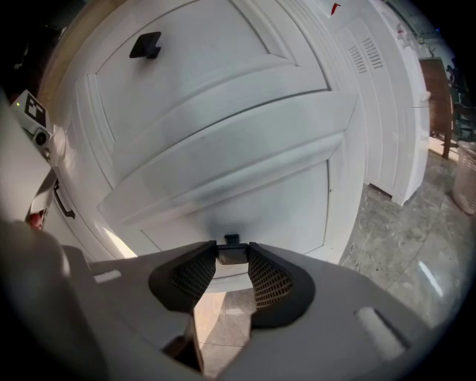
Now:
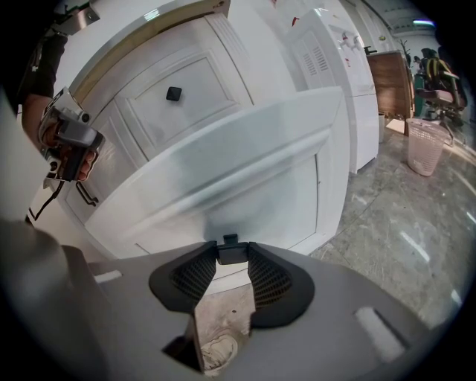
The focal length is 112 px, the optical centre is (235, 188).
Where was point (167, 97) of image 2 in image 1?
[134, 54]
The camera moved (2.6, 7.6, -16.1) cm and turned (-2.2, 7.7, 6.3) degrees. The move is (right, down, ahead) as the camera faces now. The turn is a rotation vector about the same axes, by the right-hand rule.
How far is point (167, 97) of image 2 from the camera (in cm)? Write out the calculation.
Same point in image 1: (134, 54)
Lens distortion: too large to triangulate
Estimated depth ≈ 18.3 cm
